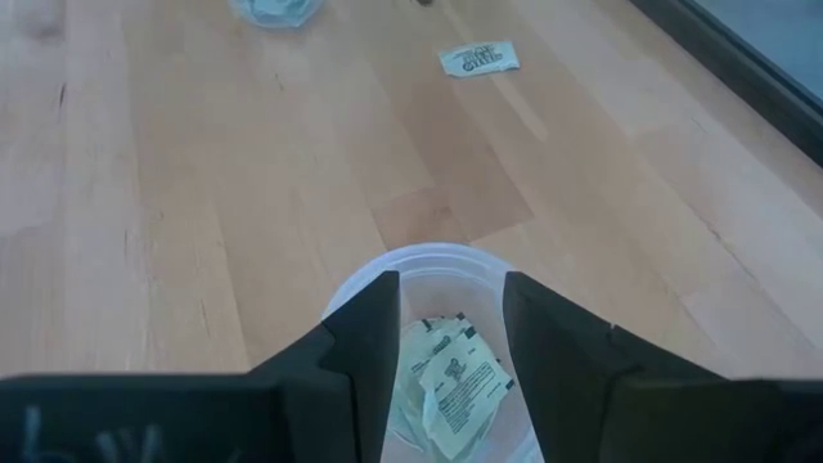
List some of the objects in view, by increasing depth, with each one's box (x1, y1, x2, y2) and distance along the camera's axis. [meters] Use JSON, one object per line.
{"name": "white paper packet", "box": [419, 327, 514, 460], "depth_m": 0.201}
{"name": "clear plastic cup", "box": [323, 243, 543, 463], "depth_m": 0.206}
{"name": "light blue plastic wrapper", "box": [439, 41, 520, 77], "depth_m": 0.337}

